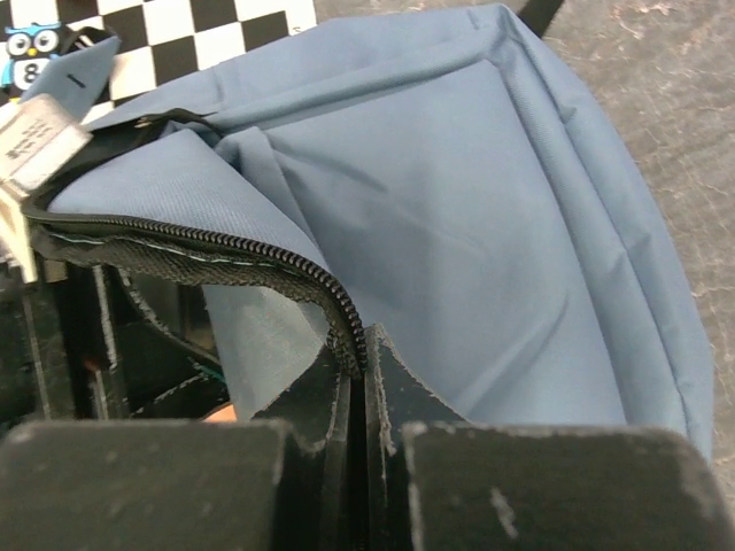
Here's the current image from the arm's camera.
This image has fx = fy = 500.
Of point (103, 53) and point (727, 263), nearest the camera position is point (727, 263).
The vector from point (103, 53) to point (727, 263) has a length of 0.466 m.
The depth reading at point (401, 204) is 0.294 m.
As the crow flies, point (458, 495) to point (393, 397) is 0.058 m.
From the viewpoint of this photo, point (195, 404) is 0.259 m away.
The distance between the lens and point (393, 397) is 0.089 m.
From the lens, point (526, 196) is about 0.284 m away.
